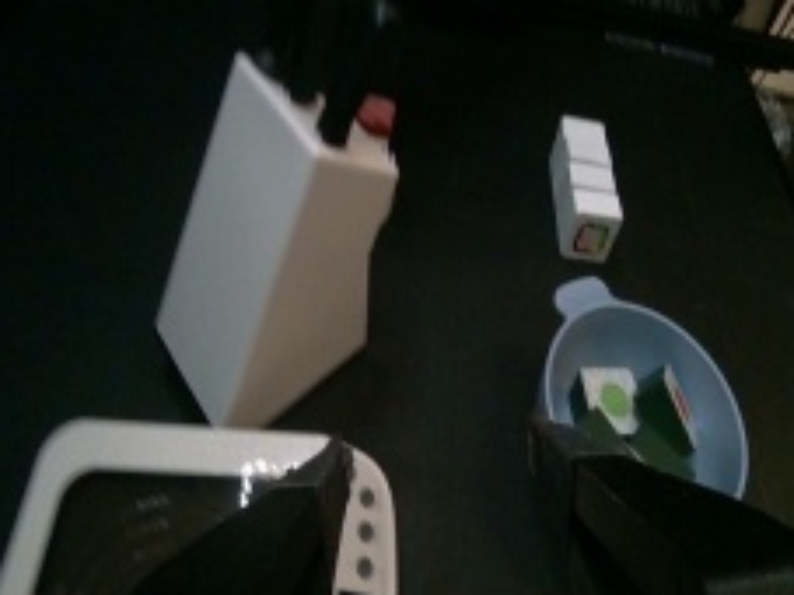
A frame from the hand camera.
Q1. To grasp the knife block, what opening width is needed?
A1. 100 millimetres

